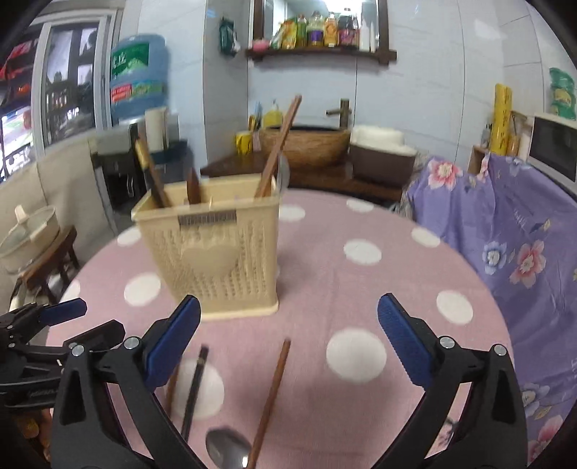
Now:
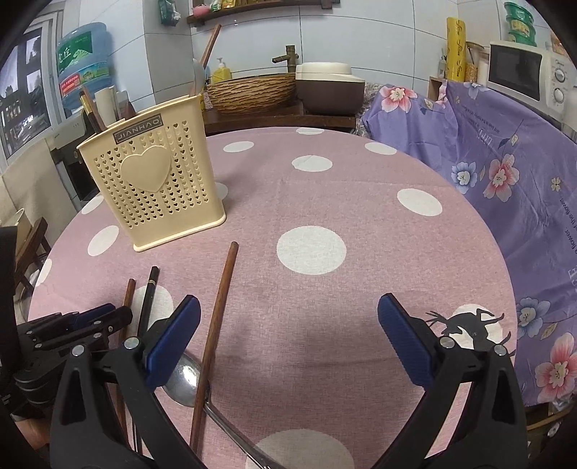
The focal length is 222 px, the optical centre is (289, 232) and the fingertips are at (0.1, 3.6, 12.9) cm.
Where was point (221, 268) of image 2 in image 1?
[273, 363]
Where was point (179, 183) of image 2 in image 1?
[242, 275]
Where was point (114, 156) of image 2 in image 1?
[176, 238]
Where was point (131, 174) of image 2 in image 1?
[193, 260]
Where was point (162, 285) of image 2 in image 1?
[212, 365]
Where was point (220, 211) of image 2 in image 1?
[274, 299]
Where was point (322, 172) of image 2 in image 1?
[372, 266]
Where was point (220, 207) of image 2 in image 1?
[275, 295]
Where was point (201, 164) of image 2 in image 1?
[269, 263]
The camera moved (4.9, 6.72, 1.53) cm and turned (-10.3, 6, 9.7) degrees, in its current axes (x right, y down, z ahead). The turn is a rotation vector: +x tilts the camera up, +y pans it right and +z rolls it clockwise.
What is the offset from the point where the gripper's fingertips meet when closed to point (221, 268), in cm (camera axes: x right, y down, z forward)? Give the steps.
Match in image 1: (273, 363)
Lens distortion: too large to triangulate
Estimated depth: about 21.5 cm
Right of the camera: about -6.8 cm
Down from the camera: about 3.6 cm
From the fingertips = (right, down, depth) - fingertips = (-6.8, 3.6, 21.5) - (0.1, 3.6, 12.9) = (-6.9, 0.0, 8.6) cm
Would closing now pinch that exact spot? no
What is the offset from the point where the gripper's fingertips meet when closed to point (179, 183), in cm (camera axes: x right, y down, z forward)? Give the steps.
Match in image 1: (242, 275)
Lens distortion: too large to triangulate
Estimated depth: about 21.2 cm
Right of the camera: about -11.6 cm
Down from the camera: about -5.3 cm
From the fingertips = (right, down, depth) - fingertips = (-11.6, -5.3, 21.2) - (0.1, 3.6, 12.9) = (-11.7, -8.9, 8.3) cm
Would closing now pinch that exact spot? no
